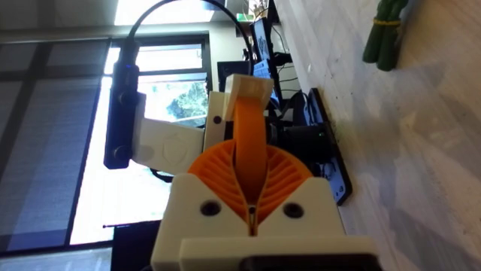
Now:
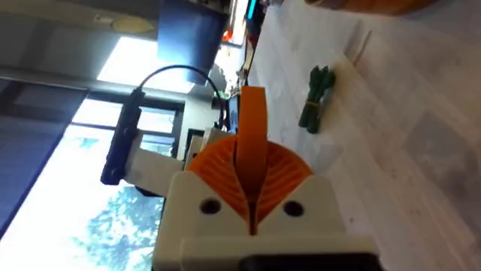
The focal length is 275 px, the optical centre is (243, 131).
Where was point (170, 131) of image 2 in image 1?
[200, 66]
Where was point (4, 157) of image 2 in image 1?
[56, 120]
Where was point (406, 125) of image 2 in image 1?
out of view
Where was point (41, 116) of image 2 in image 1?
[75, 74]
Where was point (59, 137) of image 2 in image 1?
[98, 91]
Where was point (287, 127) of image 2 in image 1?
[338, 57]
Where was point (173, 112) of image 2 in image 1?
[199, 45]
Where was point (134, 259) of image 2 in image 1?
hidden
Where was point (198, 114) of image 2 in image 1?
[224, 43]
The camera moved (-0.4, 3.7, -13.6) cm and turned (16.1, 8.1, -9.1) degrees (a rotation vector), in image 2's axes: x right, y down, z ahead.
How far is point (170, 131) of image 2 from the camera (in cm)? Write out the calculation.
Match in image 1: (200, 66)
Lens distortion: small
Corrected for the turn = (200, 66) rotated by (-16.1, -8.1, 9.1) degrees = (166, 134)
Shift in x = 166 - 170 = -4 px, too small to triangulate
Depth ≈ 308.9 cm
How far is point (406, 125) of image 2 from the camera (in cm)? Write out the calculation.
Match in image 1: out of view, so can't triangulate
Depth ≈ 26.0 cm
